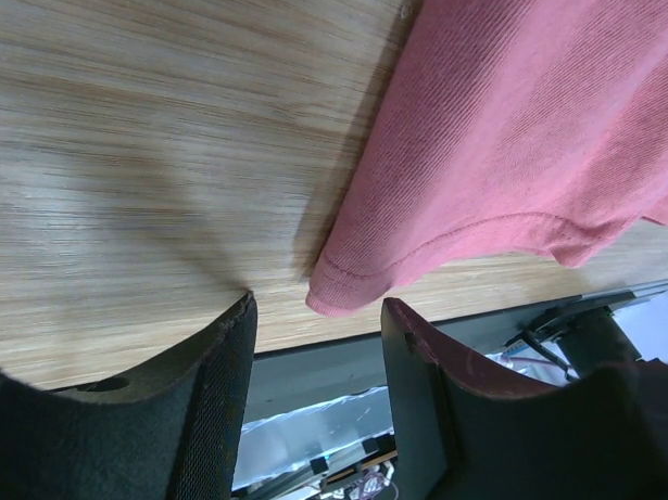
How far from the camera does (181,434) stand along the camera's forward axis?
68mm

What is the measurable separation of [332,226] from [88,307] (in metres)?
0.071

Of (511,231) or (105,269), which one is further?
(511,231)

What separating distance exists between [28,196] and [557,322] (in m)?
0.439

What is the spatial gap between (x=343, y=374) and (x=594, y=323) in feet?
1.000

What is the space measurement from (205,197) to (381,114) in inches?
1.70

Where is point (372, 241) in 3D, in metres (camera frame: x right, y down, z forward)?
(0.010, -0.002, 0.118)

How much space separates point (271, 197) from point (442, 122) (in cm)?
4.4

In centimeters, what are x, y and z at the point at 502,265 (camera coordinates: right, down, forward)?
(8.9, 0.8, 22.6)

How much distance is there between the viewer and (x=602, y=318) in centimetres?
43.9

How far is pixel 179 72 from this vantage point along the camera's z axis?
69 mm

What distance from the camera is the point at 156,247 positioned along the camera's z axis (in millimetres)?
104

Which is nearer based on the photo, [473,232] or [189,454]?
[189,454]

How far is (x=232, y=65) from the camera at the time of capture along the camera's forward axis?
0.235 ft

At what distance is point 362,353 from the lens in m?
0.255

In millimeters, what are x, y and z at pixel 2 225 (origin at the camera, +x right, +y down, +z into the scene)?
(-64, -5, 81)

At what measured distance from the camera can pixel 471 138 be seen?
0.097 metres

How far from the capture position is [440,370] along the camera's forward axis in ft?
0.268

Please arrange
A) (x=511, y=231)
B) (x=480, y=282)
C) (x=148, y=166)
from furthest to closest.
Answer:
(x=480, y=282) > (x=511, y=231) > (x=148, y=166)

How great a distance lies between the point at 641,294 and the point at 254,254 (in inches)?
25.13

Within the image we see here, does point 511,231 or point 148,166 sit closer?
point 148,166

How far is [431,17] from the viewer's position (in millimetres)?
75

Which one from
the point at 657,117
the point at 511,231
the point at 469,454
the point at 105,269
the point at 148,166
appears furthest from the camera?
the point at 511,231
